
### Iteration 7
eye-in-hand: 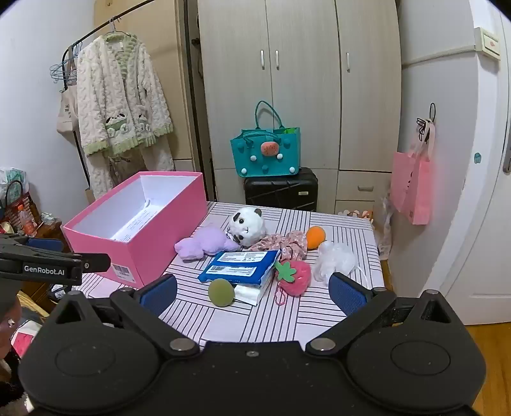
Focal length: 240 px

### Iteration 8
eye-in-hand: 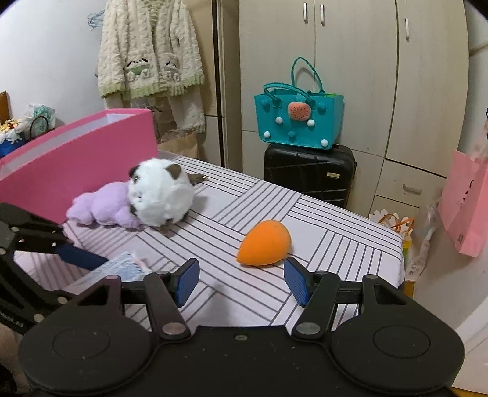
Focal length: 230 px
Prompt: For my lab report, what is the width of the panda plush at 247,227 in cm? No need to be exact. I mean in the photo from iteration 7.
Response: 8

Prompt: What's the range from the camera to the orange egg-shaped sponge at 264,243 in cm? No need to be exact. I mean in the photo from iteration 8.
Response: 20

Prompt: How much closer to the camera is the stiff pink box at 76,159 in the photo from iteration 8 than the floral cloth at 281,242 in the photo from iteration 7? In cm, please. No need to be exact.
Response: 18

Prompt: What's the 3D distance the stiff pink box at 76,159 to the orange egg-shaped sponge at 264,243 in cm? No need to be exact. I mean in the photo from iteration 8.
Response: 28

